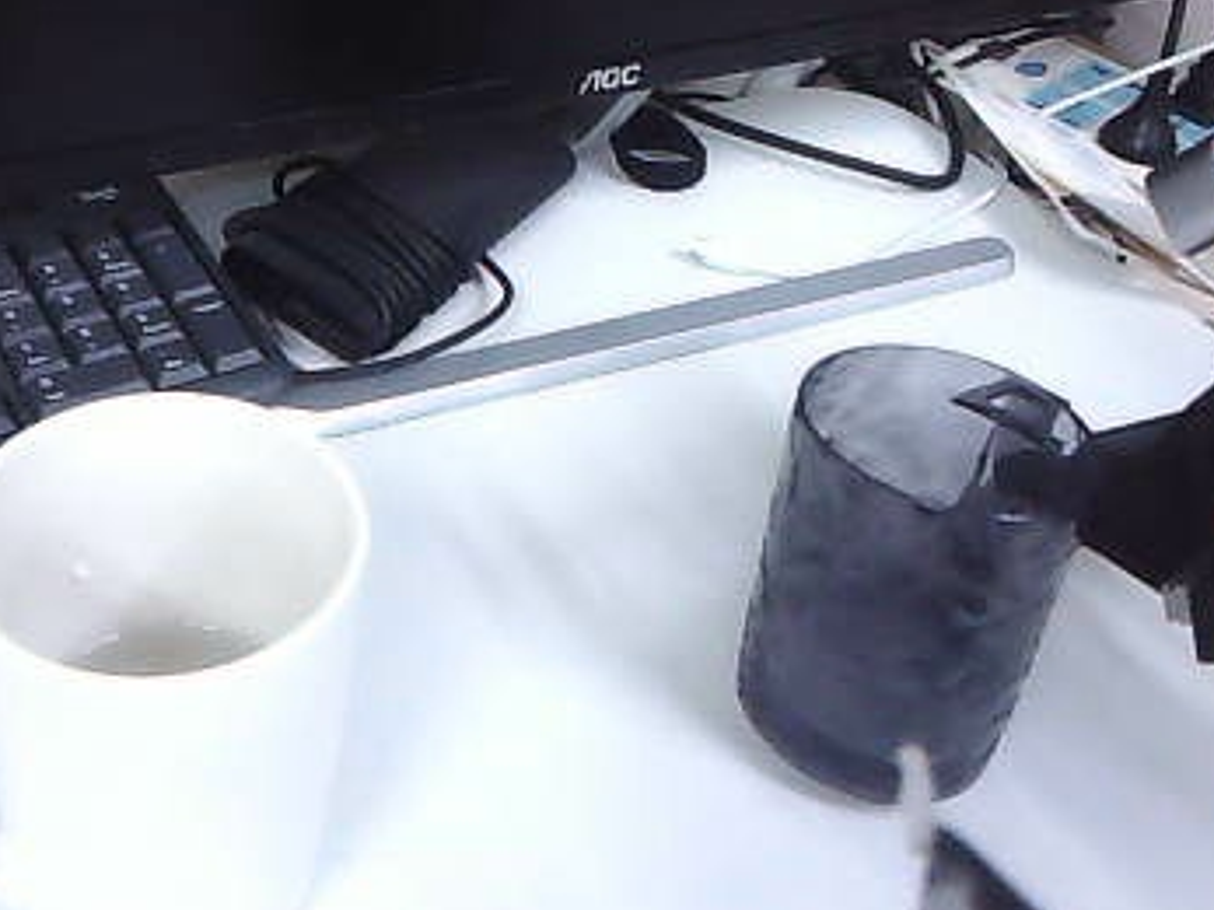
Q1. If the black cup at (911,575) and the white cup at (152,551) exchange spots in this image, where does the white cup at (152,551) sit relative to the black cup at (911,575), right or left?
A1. right

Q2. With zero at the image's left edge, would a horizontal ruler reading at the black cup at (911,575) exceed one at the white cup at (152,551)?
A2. yes

